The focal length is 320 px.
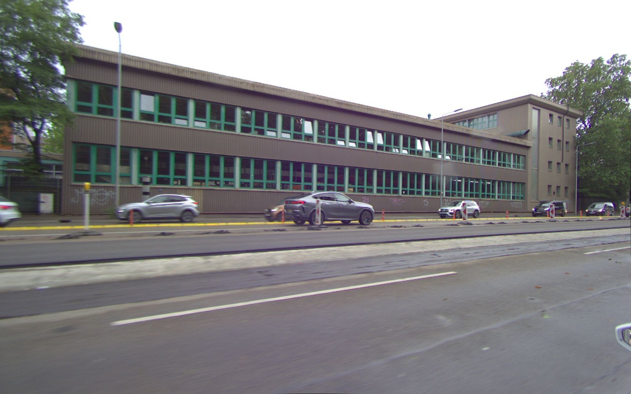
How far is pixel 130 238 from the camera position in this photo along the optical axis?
831 cm

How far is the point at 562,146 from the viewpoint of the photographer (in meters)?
54.7

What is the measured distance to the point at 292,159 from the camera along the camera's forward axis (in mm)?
29142

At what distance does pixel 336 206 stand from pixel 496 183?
45.0m

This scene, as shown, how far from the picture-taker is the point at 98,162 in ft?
70.5

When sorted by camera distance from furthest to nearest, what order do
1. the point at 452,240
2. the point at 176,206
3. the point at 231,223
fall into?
the point at 176,206, the point at 231,223, the point at 452,240

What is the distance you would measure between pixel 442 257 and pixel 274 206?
8.61 meters

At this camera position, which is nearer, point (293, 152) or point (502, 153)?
point (293, 152)

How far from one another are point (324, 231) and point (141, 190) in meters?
17.1

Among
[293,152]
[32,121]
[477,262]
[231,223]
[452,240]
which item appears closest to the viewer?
[477,262]

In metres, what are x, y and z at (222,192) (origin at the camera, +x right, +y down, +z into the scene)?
(-7.52, -0.51, 25.46)

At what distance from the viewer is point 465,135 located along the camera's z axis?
41.0 meters

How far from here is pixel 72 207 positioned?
67.7 ft

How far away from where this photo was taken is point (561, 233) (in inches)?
581

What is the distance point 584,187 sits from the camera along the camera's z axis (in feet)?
180

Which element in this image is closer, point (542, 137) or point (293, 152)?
point (293, 152)

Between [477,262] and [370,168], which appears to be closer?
[477,262]

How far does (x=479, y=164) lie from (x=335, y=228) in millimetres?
36965

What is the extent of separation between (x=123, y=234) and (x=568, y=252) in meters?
12.4

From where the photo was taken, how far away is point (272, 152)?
1083 inches

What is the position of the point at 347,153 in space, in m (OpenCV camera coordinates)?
(2.91, -4.29, 31.53)

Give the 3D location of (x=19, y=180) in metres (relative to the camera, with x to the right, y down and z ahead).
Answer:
(-18.94, -1.18, 20.53)

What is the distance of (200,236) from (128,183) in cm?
1648
